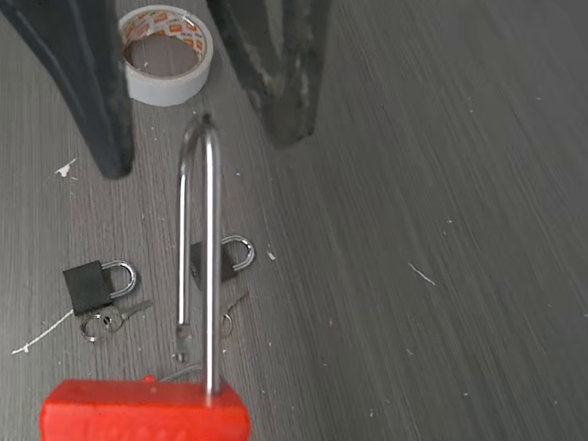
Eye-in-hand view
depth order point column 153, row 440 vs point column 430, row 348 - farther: point column 430, row 348
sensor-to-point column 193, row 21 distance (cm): 41.0
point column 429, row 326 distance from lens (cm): 37.2
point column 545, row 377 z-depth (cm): 38.5
